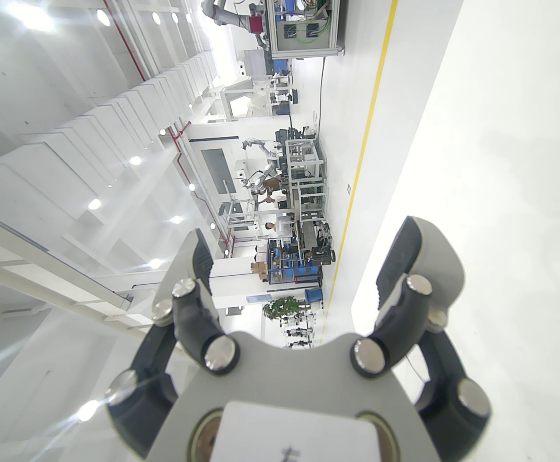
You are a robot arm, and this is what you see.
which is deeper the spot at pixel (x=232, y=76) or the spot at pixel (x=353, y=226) The spot at pixel (x=232, y=76)
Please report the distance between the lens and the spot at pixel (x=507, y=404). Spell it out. Twenty-one centimetres
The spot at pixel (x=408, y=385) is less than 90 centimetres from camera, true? Yes
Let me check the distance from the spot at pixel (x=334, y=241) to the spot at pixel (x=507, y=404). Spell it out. Three hundred ninety-four centimetres
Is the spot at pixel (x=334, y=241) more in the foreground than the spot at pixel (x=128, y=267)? Yes
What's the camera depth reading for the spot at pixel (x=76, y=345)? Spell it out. Three hundred eighty-five centimetres
